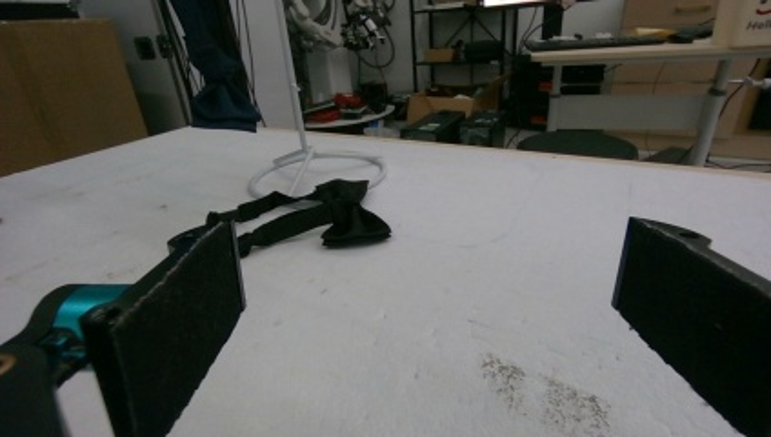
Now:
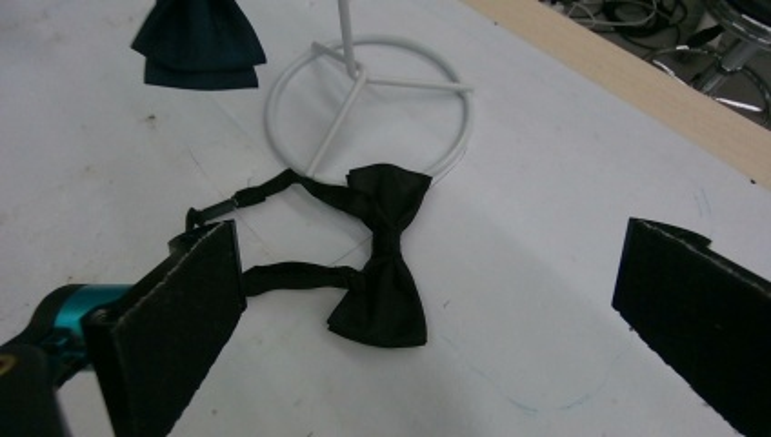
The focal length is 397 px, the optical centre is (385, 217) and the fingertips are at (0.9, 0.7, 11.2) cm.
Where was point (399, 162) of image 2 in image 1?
[345, 179]
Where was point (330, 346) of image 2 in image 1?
[326, 255]
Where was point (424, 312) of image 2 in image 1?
[385, 221]
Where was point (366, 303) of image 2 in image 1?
[345, 226]
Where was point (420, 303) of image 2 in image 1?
[381, 219]
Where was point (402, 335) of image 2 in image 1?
[372, 230]
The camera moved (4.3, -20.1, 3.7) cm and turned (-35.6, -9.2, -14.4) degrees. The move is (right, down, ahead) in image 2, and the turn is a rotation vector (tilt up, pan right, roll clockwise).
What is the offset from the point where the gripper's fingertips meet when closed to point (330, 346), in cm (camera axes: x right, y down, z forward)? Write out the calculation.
In image 1: (326, 255)
Lens distortion: small
Without the rotation = (326, 255) rotated by (35.6, 9.2, 14.4) degrees = (414, -21)
Shift in y = -21 - 346 = -367 px
Pixels from centre = -21 - 217 = -238 px
Depth = (focal length * move down - pixels from centre * move ahead) / shift = (397 * (-20.1) - (-238) * 3.7) / (-367) = (-7979.7 - (-880.6)) / (-367) = -7099.1 / (-367) = 19.3 cm
Right of the camera = (x - centre x) * depth / focal length = (330 - 385) * 19.3 / 397 = -2.7 cm
Down from the camera = (y - centre y) * depth / focal length = (346 - 217) * 19.3 / 397 = 6.3 cm
Offset = (right, down, depth) - fingertips = (-2.7, 6.3, 19.3) - (0.9, 0.7, 11.2) = (-3.6, 5.6, 8.1) cm
If I closed now, would that point be between the fingertips? no
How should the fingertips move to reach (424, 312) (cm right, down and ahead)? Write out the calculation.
In image 1: (385, 221)
Lens distortion: small
Without the rotation = (385, 221) rotated by (35.6, 9.2, 14.4) degrees = (494, -51)
Shift in y = -51 - 312 = -363 px
Pixels from centre = -51 - 217 = -268 px
Depth = (focal length * move down - pixels from centre * move ahead) / shift = (397 * (-20.1) - (-268) * 3.7) / (-363) = (-7979.7 - (-991.6)) / (-363) = -6988.1 / (-363) = 19.3 cm
Right of the camera = (x - centre x) * depth / focal length = (424 - 385) * 19.3 / 397 = 1.9 cm
Down from the camera = (y - centre y) * depth / focal length = (312 - 217) * 19.3 / 397 = 4.6 cm
Offset = (right, down, depth) - fingertips = (1.9, 4.6, 19.3) - (0.9, 0.7, 11.2) = (1.0, 3.9, 8.1) cm
If I closed now, would that point be between the fingertips? no
